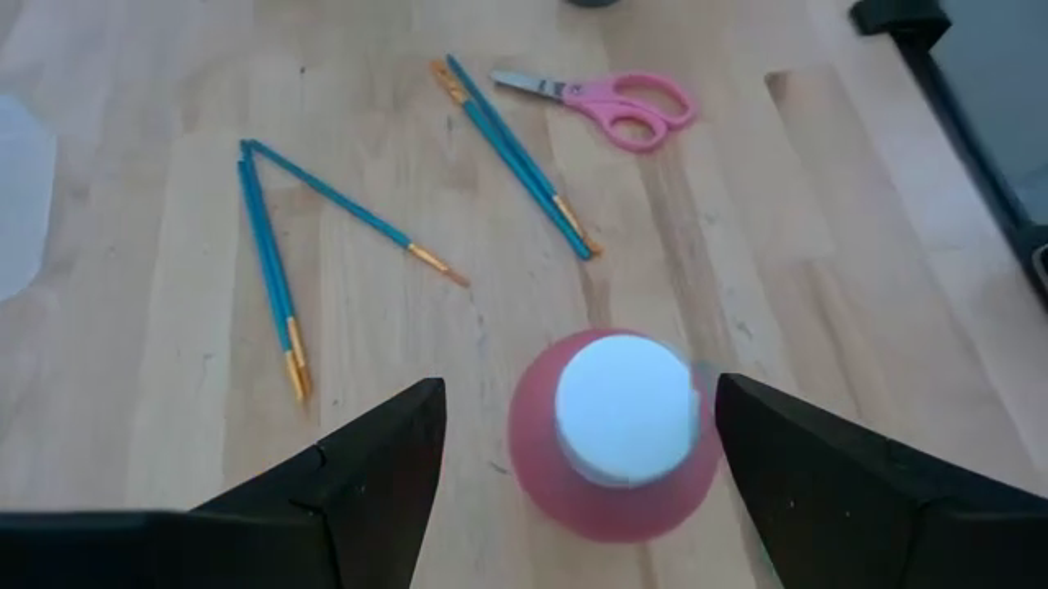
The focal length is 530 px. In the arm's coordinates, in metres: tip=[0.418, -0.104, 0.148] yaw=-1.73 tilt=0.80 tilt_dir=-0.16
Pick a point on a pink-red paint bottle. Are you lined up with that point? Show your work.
Pink-red paint bottle: at (614, 442)
Going straight down, the gripper lands at: (577, 392)
Error right in the picture ≈ 0.005 m
Error up in the picture ≈ -0.012 m
Picture right, in the arm's axes = (cos(yaw), sin(yaw)) = (cos(-1.73), sin(-1.73)) = (-0.159, -0.987)
Picture up, in the arm's axes = (-sin(yaw), cos(yaw)) = (0.987, -0.159)
Move = error right · picture right + error up · picture up = 0.005 · (-0.159, -0.987) + (-0.012) · (0.987, -0.159) = (-0.013, -0.003) m
New position = tip + move = (0.418, -0.104) + (-0.013, -0.003) = (0.405, -0.107) m
Length of the move = √((-0.013)² + (-0.003)²) = 0.013 m
Lined up (within 0.02 m)? 0.013 < 0.02, so yes
